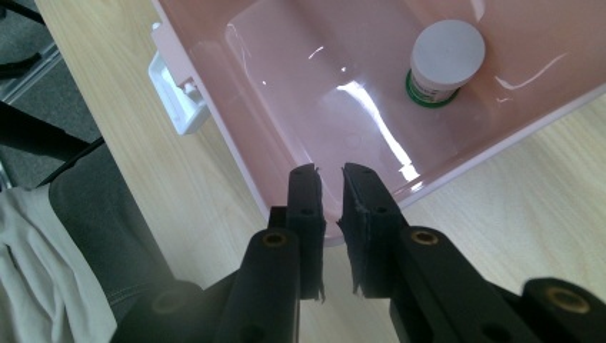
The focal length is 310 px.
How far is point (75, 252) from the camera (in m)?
0.348
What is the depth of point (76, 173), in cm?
37.7
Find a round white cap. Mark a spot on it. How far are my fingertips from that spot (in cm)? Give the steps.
Where the fingertips would meet: at (327, 189), depth: about 11.2 cm
Round white cap: at (449, 50), depth: about 18.2 cm
Forward = object depth - fingertip depth = 18.2 - 11.2 = 7.0 cm
Right of the fingertips: about 7.8 cm
Down from the fingertips: about -7.7 cm
Total distance = sqrt(forward^2 + right^2 + down^2) = sqrt(7.0^2 + 7.8^2 + (-7.7)^2) = 13.0 cm
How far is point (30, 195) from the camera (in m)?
0.379
